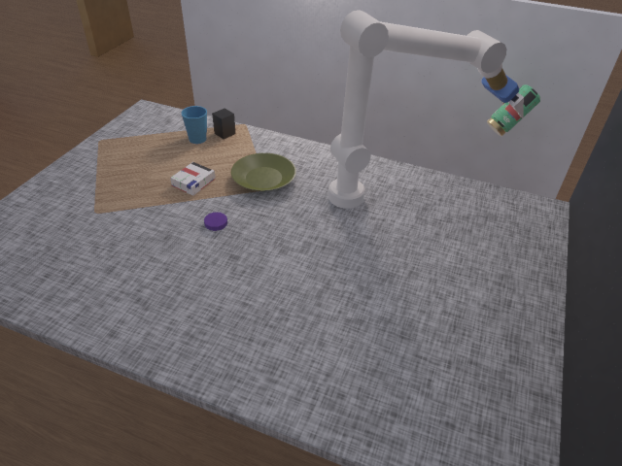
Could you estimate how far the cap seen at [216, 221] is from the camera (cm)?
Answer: 118
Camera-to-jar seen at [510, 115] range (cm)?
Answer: 133
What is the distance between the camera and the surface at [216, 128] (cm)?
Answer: 146
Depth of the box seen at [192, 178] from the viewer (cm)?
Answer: 127
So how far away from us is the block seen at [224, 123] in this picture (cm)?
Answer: 143
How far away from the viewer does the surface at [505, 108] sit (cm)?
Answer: 134
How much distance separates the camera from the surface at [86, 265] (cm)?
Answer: 108
